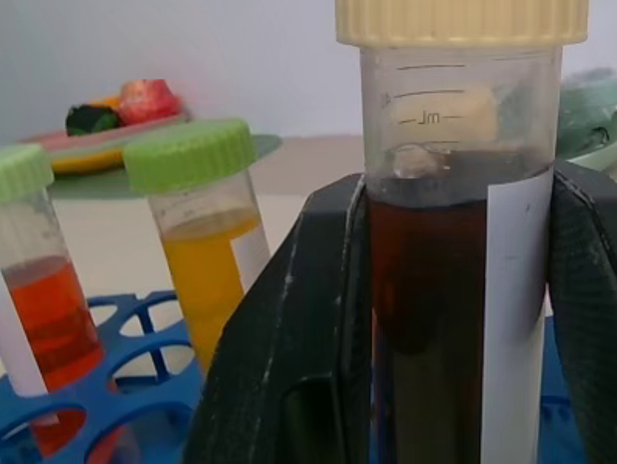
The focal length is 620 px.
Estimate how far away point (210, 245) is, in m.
0.17
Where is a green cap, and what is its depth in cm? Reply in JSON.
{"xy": [180, 157], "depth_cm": 15.3}
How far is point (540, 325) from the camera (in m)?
0.09
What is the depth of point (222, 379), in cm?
5.9
